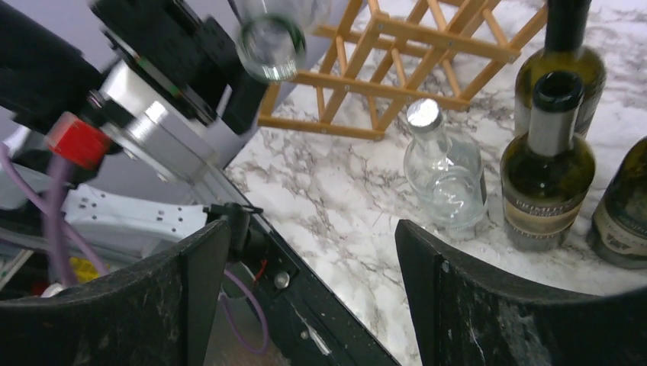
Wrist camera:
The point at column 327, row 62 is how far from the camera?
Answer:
Approx. 593 millimetres.
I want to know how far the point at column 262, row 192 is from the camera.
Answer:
Approx. 702 millimetres.
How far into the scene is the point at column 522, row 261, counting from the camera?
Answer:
Approx. 434 millimetres.
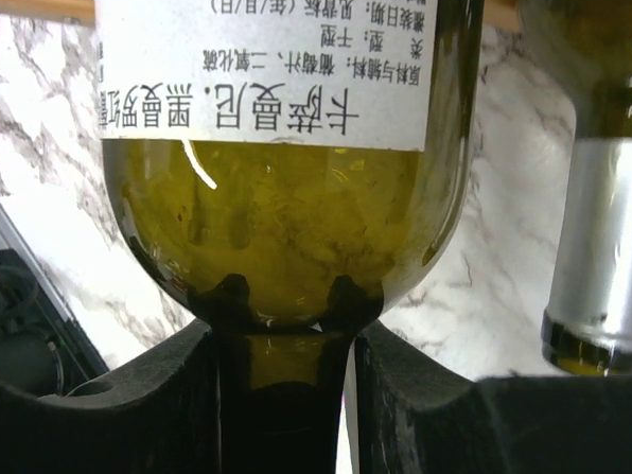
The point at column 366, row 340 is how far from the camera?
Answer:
Approx. 100 millimetres.
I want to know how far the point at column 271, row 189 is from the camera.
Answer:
Approx. 71 millimetres.
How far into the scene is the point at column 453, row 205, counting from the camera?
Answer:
Approx. 86 millimetres.
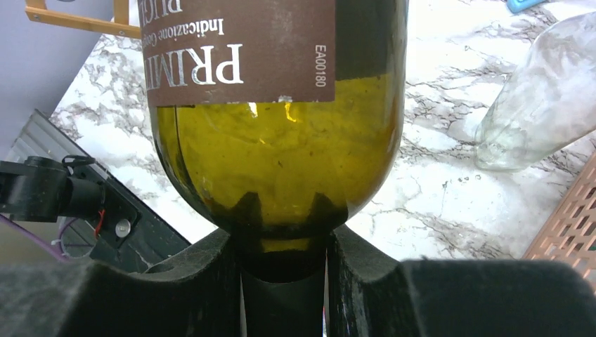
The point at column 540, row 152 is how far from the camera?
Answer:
Approx. 258 millimetres.
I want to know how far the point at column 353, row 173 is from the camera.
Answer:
Approx. 73 millimetres.
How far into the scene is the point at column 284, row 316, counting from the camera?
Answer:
Approx. 97 millimetres.
